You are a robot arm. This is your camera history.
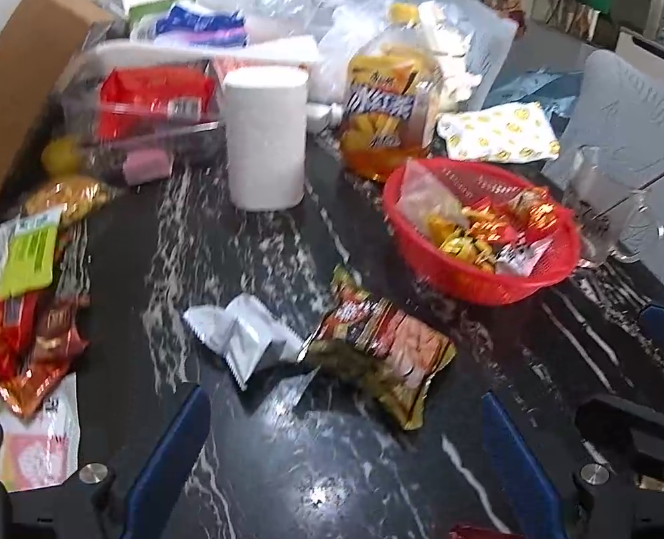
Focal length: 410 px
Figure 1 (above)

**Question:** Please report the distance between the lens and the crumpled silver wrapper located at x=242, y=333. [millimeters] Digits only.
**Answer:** 251

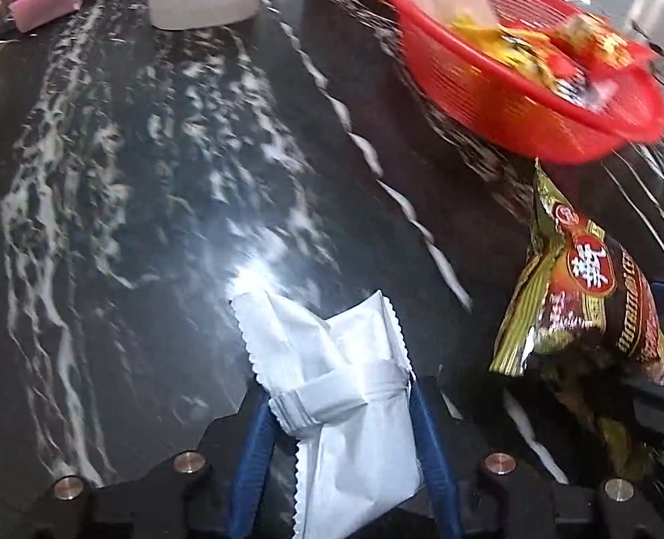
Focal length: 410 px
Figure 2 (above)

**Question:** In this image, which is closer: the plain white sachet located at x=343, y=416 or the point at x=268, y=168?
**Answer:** plain white sachet located at x=343, y=416

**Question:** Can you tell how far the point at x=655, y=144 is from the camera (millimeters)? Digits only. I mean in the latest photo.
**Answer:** 246

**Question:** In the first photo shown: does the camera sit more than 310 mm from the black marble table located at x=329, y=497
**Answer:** Nope

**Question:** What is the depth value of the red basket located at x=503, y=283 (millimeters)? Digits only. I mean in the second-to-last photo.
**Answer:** 267

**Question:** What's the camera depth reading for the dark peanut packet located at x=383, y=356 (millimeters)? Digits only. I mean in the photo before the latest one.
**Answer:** 234

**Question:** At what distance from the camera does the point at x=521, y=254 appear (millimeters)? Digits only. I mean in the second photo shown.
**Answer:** 167

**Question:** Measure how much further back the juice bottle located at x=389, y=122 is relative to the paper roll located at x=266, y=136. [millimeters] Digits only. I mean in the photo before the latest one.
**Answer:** 58

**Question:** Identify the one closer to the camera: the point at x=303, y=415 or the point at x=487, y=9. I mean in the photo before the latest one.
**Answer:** point at x=303, y=415

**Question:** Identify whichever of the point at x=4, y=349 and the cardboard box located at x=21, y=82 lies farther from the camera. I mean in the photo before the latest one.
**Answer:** cardboard box located at x=21, y=82

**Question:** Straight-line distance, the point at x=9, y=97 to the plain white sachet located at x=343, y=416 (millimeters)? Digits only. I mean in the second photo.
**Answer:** 271

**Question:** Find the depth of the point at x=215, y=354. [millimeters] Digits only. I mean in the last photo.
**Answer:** 131

